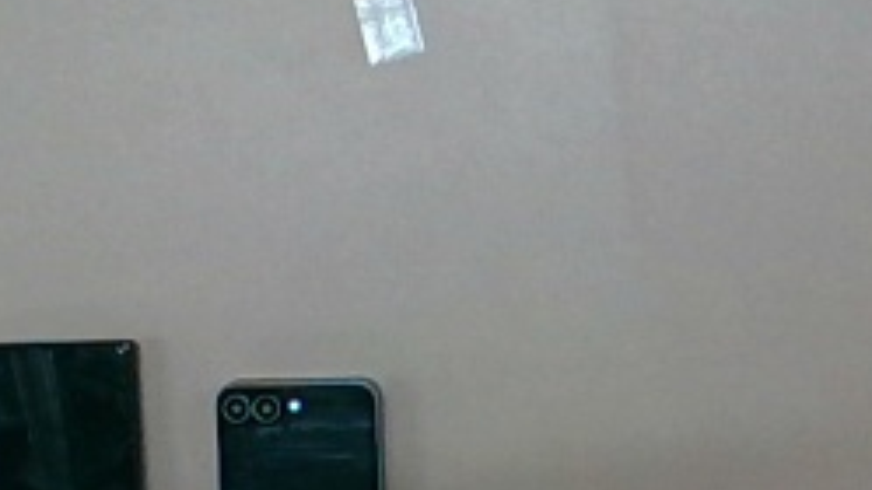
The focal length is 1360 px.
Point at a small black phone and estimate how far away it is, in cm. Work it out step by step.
Position in the image: (302, 439)
Edge pixels: (222, 474), (383, 474)
Size in pixels = 383 - 222 = 161 px
Physical size ≈ 7.2 cm
Distance = focal length · physical size / size in pixels = 1360 · 7.2 / 161 = 60.8 cm
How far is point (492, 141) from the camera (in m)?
0.585
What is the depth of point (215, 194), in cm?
59.1
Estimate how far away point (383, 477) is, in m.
0.602
